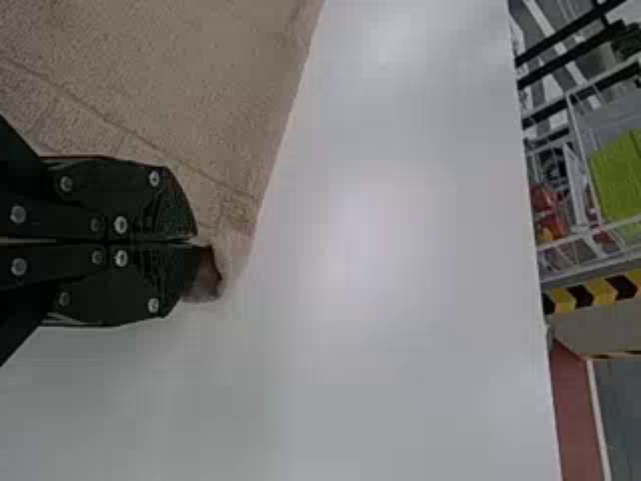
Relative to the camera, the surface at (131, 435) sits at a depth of 7.4 in.
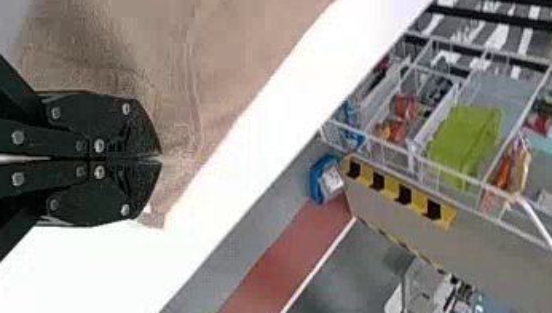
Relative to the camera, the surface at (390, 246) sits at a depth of 176.7 in.
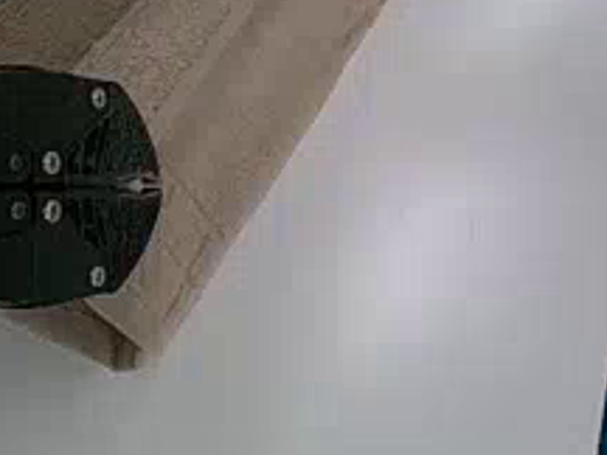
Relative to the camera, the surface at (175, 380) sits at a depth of 11.8 in.
